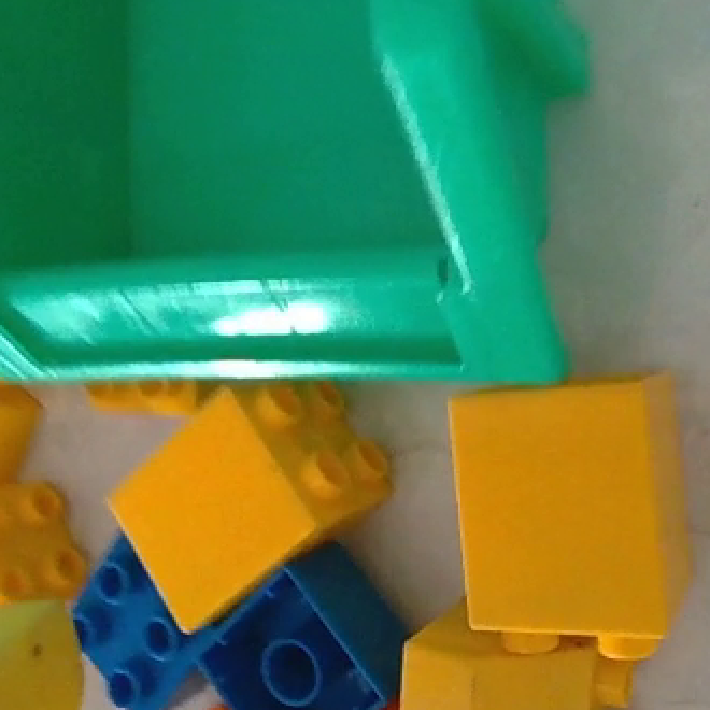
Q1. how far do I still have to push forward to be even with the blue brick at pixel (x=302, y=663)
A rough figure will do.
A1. Approx. 5cm.

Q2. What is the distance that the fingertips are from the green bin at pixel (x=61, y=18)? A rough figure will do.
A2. Distance is 16cm.

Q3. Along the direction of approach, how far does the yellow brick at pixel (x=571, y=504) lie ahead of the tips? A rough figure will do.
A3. Still 4cm.

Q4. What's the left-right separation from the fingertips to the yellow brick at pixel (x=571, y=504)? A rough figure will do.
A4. 2cm right or so.

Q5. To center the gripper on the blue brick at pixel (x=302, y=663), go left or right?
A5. For the blue brick at pixel (x=302, y=663), it's left.

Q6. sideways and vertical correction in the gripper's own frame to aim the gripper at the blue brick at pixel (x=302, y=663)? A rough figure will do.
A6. It's 2cm left and 6cm down in the gripper's frame.

